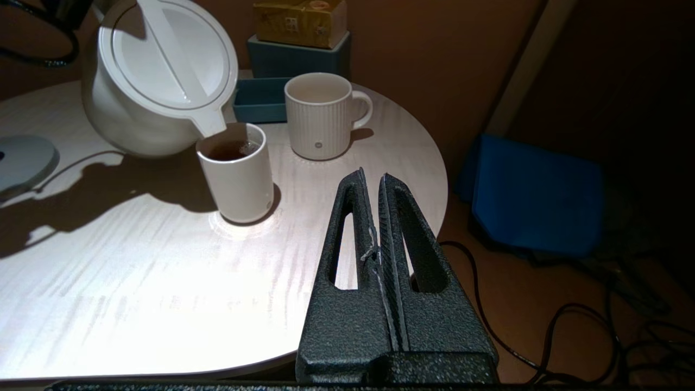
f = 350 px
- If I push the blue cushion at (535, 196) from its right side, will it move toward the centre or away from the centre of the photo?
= toward the centre
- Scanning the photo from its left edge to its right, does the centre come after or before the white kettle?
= after
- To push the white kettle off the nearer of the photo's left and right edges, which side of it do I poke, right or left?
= right
